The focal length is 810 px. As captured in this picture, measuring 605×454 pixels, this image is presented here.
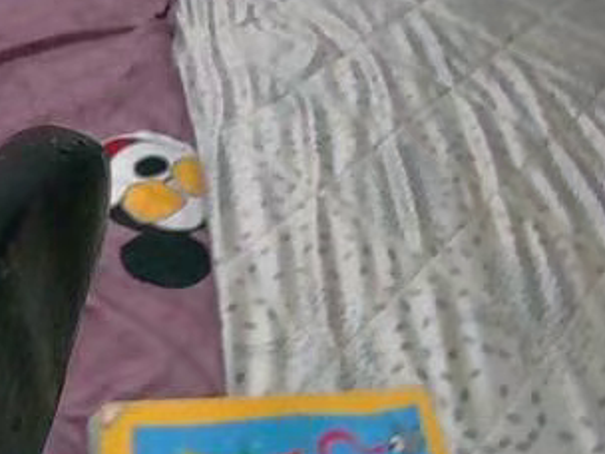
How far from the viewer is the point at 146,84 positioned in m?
0.60

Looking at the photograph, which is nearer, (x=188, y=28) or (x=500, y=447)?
(x=500, y=447)

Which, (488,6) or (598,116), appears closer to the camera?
(598,116)

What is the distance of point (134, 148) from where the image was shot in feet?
1.83

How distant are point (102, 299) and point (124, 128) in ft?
0.50

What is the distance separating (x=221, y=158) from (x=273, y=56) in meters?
0.14

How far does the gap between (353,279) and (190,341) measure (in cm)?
12.0

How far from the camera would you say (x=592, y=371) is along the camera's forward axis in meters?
0.50

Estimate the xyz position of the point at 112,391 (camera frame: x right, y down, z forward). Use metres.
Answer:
(-0.097, 0.083, 0.427)

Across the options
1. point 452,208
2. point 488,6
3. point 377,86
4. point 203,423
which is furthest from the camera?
point 488,6

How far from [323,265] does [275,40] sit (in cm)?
25.4

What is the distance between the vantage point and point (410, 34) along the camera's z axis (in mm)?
736

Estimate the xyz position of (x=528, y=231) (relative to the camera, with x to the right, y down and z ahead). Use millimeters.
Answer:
(161, 3, 578)

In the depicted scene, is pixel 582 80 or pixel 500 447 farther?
pixel 582 80

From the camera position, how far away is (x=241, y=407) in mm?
437

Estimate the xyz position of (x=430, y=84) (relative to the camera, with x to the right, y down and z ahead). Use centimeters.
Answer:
(11.0, -12.2, 68.5)

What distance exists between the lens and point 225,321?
1.624ft

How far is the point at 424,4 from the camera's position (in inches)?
30.60

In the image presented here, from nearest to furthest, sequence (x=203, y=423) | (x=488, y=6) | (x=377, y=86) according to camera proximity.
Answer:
(x=203, y=423) < (x=377, y=86) < (x=488, y=6)

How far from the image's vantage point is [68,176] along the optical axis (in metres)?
0.09

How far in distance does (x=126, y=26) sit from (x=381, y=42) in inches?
8.95

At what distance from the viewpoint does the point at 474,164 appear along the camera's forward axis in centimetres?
62.2

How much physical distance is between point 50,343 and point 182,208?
1.470 ft
